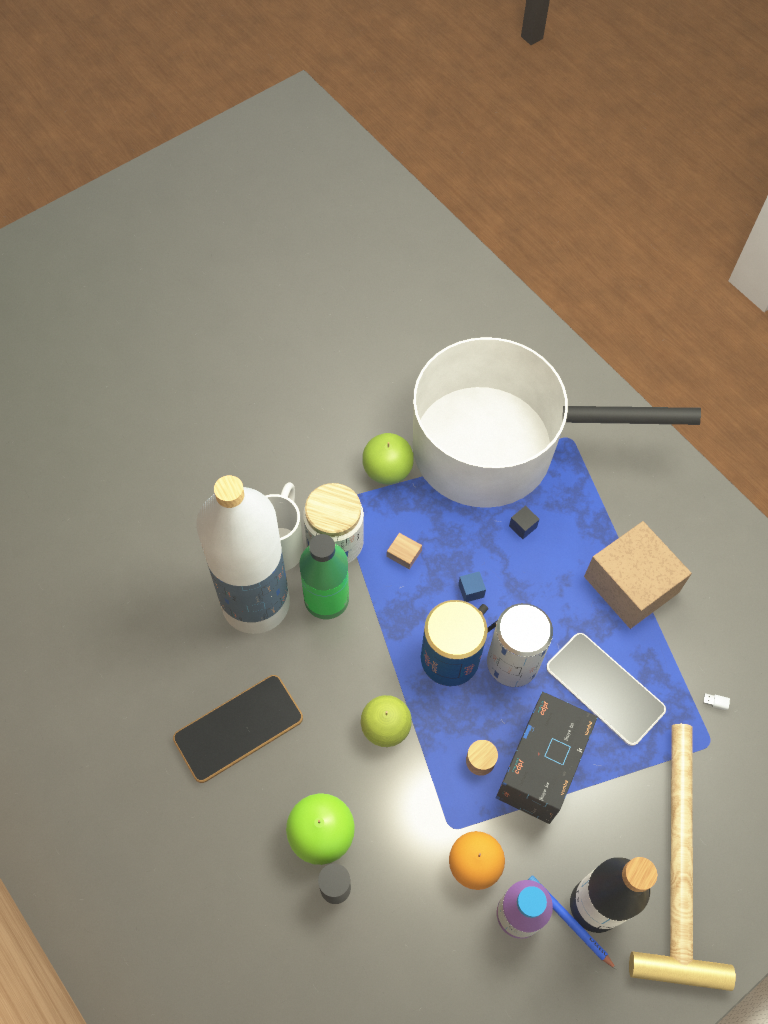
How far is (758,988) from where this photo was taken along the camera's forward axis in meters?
1.381

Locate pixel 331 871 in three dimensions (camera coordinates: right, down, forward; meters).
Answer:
(-0.058, 0.396, 1.202)

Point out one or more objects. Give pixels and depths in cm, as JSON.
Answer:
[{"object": "pot", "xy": [501, 420], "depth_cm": 153.2}, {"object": "cylinder", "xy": [481, 757], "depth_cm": 129.0}]

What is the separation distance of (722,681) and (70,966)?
2.757 feet

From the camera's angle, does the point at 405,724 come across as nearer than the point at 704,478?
Yes

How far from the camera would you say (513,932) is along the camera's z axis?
1.200 metres

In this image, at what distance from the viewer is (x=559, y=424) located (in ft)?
4.752

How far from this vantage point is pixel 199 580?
1.421 meters

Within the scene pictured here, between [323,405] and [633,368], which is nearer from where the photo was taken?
[323,405]

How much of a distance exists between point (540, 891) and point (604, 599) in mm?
408

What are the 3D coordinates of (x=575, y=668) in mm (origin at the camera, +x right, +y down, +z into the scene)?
(239, 196, 1364)

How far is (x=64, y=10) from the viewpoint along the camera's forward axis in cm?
283.9

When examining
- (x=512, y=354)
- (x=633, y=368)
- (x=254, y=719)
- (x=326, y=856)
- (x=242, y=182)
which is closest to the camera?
(x=326, y=856)

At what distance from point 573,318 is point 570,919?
1.495 metres

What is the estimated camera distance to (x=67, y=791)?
1296 millimetres

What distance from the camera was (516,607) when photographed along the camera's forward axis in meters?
1.278

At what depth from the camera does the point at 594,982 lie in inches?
47.64

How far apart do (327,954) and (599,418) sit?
0.726m
